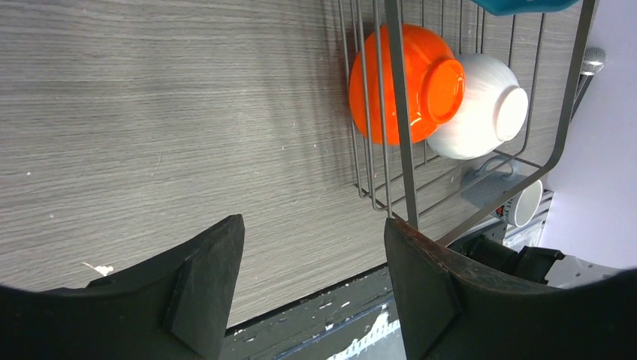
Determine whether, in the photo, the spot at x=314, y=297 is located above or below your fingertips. Below.
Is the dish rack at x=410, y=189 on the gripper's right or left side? Right.
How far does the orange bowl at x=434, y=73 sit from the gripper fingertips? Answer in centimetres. 16.8 cm.
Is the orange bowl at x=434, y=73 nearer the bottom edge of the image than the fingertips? No.
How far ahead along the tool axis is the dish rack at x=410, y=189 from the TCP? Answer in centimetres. 6.3 cm.
